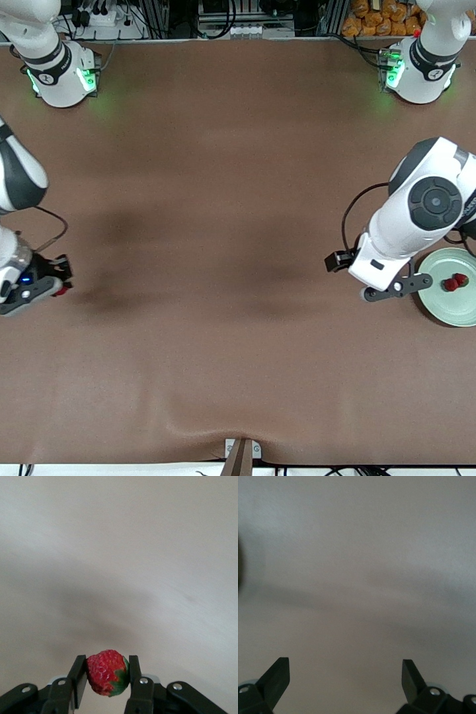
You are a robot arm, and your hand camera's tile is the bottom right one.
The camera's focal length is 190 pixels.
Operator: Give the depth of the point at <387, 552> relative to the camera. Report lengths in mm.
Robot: 315 mm.
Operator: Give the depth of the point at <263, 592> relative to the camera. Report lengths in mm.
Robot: 327 mm.
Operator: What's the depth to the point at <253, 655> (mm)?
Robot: 352 mm.
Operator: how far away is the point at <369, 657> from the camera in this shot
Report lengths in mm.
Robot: 355 mm.
